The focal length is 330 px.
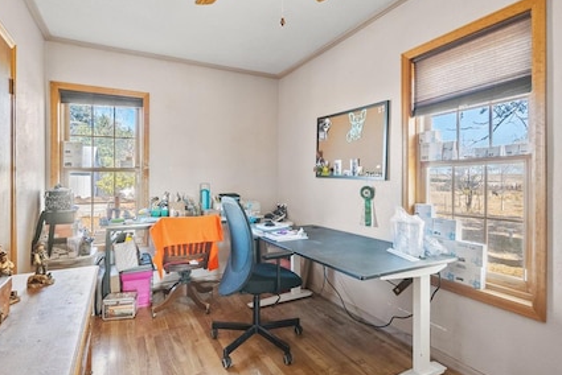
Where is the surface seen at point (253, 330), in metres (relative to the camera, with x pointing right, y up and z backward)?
(-0.20, -1.06, -2.34)

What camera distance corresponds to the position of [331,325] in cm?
270

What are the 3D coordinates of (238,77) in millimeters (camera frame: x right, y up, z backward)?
(-514, 1326, -4057)

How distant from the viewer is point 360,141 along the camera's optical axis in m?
2.89

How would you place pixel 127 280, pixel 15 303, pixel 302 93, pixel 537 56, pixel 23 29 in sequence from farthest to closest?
pixel 302 93
pixel 127 280
pixel 23 29
pixel 537 56
pixel 15 303

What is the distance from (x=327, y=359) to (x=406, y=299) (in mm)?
752

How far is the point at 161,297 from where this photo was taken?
11.0ft

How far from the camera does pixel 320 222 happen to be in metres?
3.40

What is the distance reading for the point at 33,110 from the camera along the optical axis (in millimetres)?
2744

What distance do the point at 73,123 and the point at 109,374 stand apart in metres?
2.50

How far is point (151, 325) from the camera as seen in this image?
2691 mm

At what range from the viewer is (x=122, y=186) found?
3.54m

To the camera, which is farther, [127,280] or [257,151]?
[257,151]

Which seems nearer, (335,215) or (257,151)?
(335,215)

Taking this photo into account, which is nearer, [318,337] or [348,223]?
[318,337]

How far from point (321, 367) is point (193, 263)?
1551 millimetres

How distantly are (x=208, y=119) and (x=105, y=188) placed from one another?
1.36m

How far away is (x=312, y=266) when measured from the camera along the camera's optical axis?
11.6 ft

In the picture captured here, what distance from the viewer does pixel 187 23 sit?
2.86 metres

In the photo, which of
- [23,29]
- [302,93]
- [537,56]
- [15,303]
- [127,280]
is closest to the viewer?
[15,303]

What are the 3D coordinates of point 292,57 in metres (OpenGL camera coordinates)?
(0.13, 1.39, -3.62)

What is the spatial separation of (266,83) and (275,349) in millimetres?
3132

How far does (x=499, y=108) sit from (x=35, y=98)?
11.4 feet
